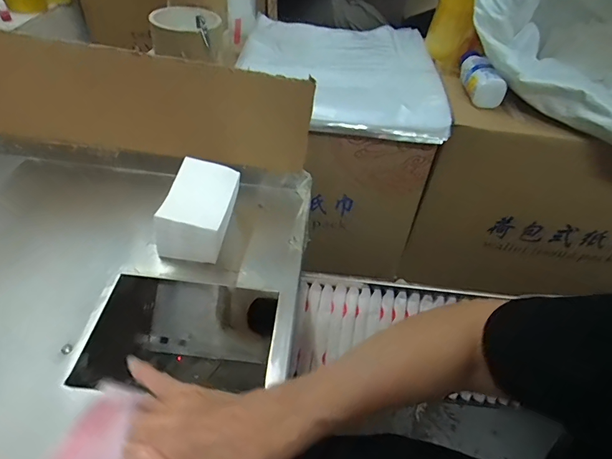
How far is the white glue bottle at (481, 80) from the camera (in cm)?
65.4
